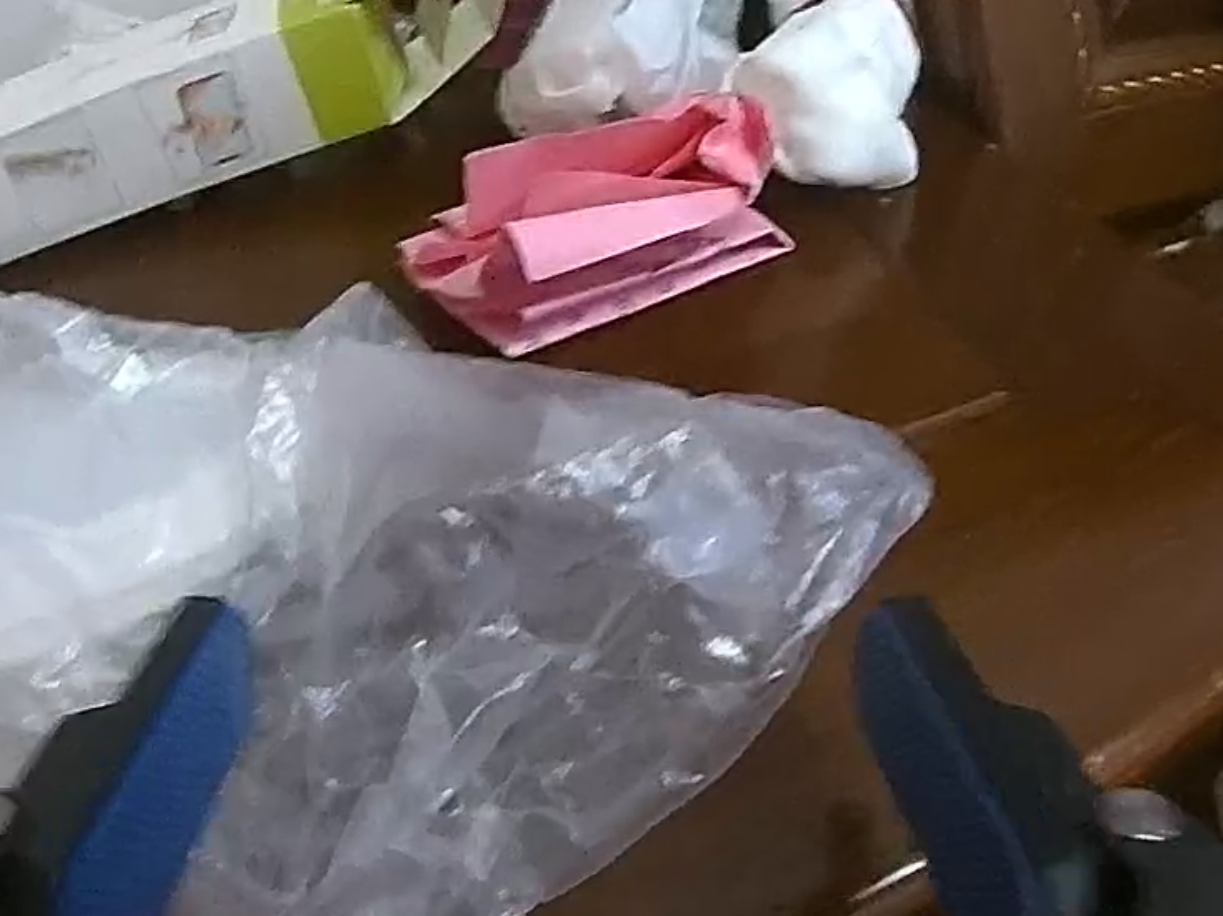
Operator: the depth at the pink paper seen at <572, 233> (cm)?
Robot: 19.1 cm
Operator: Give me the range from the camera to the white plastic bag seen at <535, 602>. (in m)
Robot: 0.111 m
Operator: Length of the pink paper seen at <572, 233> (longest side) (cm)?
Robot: 7.9 cm
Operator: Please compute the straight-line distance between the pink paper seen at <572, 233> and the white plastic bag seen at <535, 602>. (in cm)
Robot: 9.4 cm
